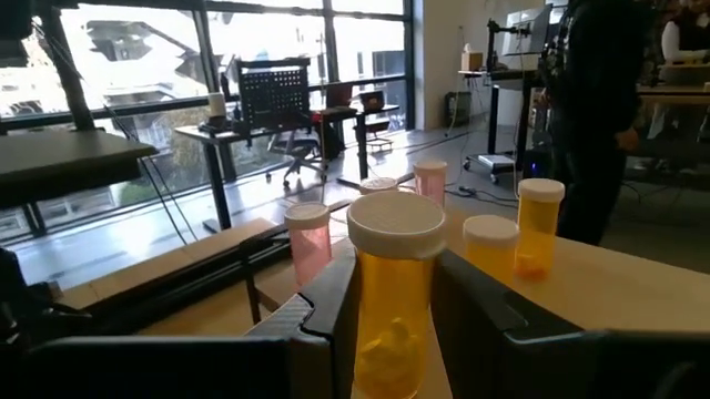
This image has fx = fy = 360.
In the depth comparison of the orange medicine bottle at 393,297 and the surface at 478,364, the closer one is the surface at 478,364.
The camera is separated from the surface at 202,139 by 212 centimetres.
Between the surface at 251,187 and the surface at 529,110, the nearer to the camera turns out to be the surface at 529,110.
Checking the surface at 320,79 against the surface at 110,37, the farther from the camera turns out to be the surface at 320,79.
